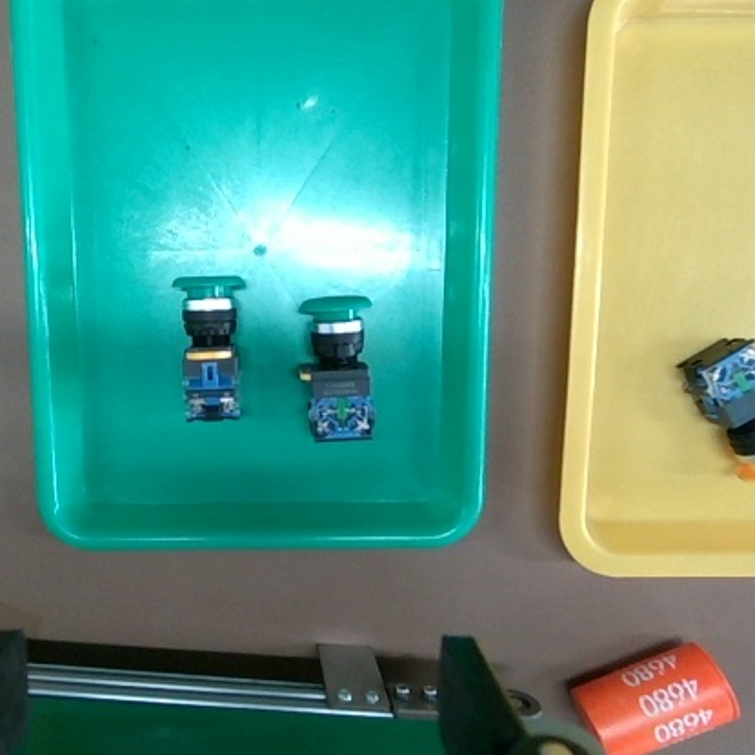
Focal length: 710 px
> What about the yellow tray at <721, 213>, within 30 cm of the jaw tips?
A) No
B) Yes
A
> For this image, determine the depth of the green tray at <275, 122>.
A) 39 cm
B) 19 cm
A
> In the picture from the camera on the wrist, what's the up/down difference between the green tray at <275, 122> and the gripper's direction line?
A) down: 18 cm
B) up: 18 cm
B
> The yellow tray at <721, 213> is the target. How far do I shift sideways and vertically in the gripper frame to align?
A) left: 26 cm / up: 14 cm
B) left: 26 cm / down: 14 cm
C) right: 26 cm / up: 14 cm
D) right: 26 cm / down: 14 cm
C
